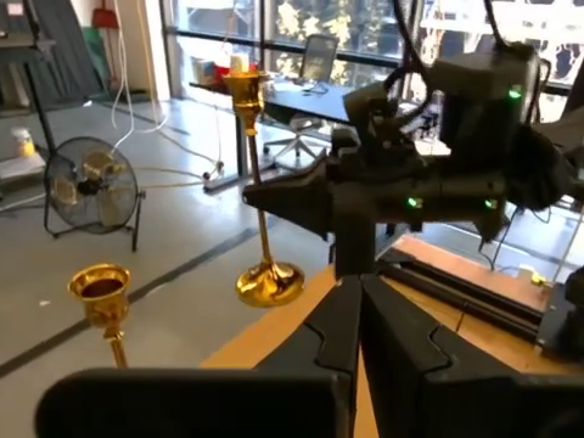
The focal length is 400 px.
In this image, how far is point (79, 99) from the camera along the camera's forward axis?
473.8 centimetres

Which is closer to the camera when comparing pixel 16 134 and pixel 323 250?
pixel 323 250

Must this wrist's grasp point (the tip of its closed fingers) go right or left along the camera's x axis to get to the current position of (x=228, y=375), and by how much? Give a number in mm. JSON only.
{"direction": "left", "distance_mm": 24}

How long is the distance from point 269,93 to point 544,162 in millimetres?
2383

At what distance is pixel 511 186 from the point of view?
0.30 meters

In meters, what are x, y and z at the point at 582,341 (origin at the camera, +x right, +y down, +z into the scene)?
(0.464, 0.196, 0.590)

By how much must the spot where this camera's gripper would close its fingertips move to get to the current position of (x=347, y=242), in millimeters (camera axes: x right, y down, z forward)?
(20, -4, 158)

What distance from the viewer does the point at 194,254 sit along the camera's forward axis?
7.577 ft

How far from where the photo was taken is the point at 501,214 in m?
0.30

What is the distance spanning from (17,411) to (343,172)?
1670 mm

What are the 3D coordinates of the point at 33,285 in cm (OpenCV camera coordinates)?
(-128.0, 33.0, 203.2)

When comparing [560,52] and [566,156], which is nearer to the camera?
[566,156]

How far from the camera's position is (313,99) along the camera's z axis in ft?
7.91

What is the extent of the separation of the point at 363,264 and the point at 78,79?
17.386 ft

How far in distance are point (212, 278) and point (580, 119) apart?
6.390ft

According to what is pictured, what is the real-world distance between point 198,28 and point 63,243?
10.754 feet

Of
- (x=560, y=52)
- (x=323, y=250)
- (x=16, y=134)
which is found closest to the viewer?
(x=323, y=250)

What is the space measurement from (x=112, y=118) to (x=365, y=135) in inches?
184.58

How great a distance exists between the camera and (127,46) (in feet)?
15.79

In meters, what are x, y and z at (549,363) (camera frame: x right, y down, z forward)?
(0.417, 0.234, 0.602)

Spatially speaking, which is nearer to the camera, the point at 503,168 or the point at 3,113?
the point at 503,168

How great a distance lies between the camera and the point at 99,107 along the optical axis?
187.07 inches

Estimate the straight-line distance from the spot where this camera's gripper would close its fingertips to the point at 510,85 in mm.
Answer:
220

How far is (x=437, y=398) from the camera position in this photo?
0.05 metres

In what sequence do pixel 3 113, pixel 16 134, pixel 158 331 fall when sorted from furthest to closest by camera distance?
pixel 3 113
pixel 16 134
pixel 158 331

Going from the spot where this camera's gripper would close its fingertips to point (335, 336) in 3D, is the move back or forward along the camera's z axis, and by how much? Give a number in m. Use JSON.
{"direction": "back", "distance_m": 0.040}

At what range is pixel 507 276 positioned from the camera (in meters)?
0.79
